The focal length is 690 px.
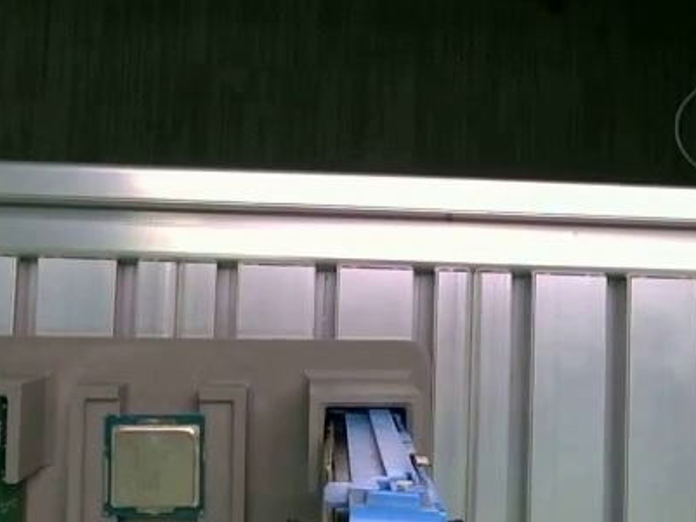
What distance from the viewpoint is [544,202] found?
28.1cm

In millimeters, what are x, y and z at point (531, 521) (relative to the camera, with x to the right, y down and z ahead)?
(74, 105, 277)

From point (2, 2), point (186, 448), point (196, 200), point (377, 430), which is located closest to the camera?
point (377, 430)

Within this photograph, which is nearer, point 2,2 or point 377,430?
point 377,430

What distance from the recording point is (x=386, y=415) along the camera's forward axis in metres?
0.223

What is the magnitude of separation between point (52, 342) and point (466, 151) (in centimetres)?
93.5

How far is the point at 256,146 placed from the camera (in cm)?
109.7

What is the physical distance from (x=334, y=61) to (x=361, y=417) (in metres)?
0.960

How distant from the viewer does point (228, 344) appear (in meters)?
0.265

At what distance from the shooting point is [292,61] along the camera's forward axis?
1.105 m

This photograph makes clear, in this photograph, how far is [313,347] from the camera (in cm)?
26.8

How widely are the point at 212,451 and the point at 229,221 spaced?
0.294 feet

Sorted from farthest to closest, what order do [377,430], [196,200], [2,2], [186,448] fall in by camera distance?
[2,2]
[196,200]
[186,448]
[377,430]

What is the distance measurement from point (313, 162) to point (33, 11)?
20.08 inches

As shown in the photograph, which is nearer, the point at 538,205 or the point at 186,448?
the point at 186,448

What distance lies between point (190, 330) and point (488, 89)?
954 millimetres

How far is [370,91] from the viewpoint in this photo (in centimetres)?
111.2

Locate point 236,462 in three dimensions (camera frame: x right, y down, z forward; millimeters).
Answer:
(-41, 75, 256)

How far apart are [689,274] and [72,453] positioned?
0.836 feet

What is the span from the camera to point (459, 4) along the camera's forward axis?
3.696 feet

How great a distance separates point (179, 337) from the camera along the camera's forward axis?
0.264 metres

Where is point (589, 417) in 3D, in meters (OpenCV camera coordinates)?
(0.098, 0.064, 0.280)

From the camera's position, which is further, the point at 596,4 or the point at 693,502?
the point at 596,4
